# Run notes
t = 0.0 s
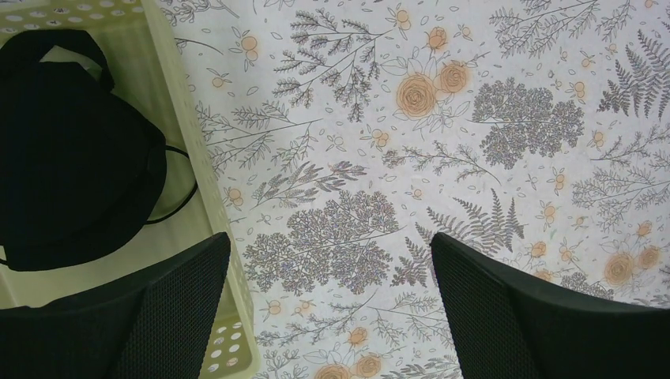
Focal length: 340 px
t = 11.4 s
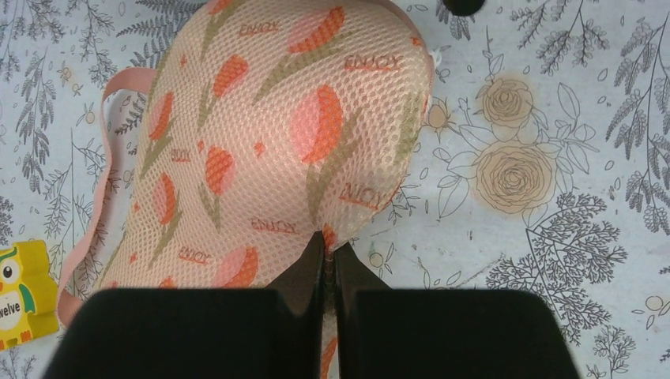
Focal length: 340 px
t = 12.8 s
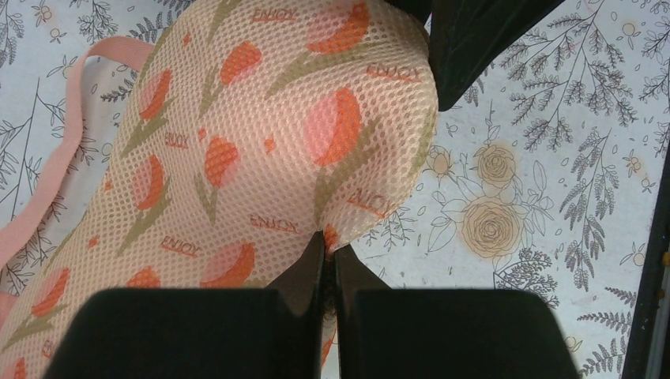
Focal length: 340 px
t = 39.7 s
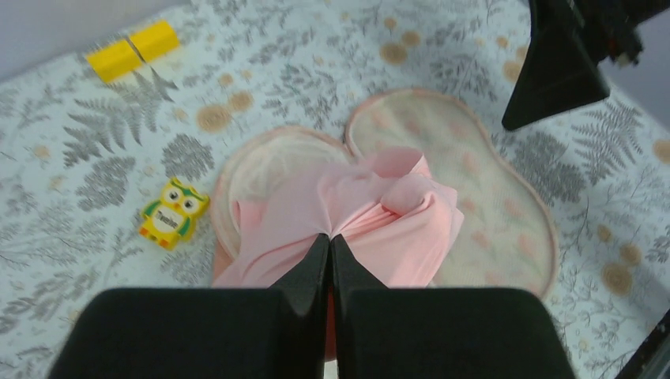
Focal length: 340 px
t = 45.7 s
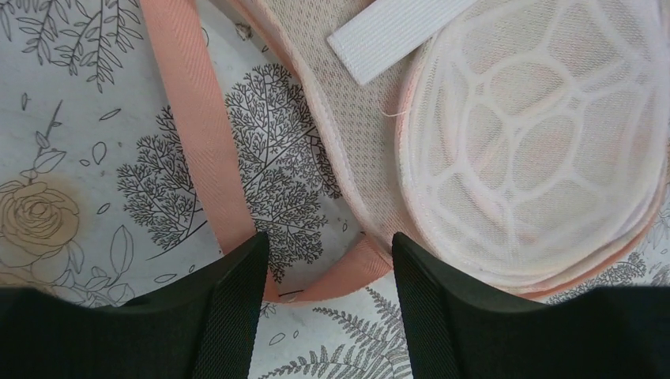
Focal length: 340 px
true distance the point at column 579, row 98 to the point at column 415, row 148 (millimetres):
89
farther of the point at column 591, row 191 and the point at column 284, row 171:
point at column 591, row 191
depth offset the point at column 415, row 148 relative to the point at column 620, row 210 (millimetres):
-29
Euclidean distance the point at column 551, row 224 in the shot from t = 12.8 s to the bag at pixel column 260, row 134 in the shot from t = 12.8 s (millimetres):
199
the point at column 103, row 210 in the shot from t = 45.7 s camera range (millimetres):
133
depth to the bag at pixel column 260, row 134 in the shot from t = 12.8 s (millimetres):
140
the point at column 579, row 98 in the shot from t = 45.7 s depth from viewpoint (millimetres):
161
